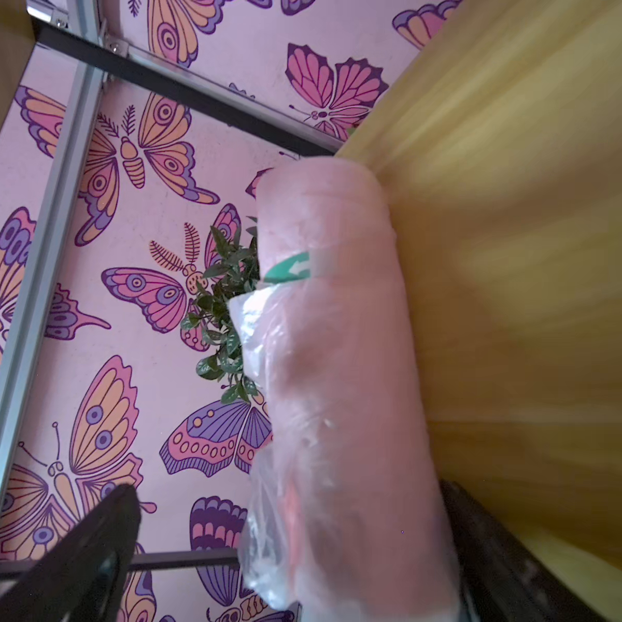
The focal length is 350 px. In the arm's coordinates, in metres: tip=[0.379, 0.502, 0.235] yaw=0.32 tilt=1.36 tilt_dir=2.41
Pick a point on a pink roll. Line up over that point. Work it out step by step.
Pink roll: pixel (346, 538)
Where the gripper would land: (286, 504)
Gap right in the image ≈ 0.022 m
Gap up in the image ≈ -0.007 m
Image right, in the arm's axes = (cos(yaw), sin(yaw)) = (cos(0.32), sin(0.32)) = (0.949, 0.315)
Image up, in the arm's axes = (-sin(yaw), cos(yaw)) = (-0.315, 0.949)
Move = gap right * image right + gap up * image up = 0.022 * (0.949, 0.315) + (-0.007) * (-0.315, 0.949) = (0.023, 0.000) m
Goal = tip + move = (0.379, 0.502) + (0.023, 0.000) = (0.402, 0.502) m
Distance to move = sqrt(0.023^2 + 0.000^2) = 0.023 m
Lined up before the move (within 0.02 m)? 0.023 >= 0.02, so no
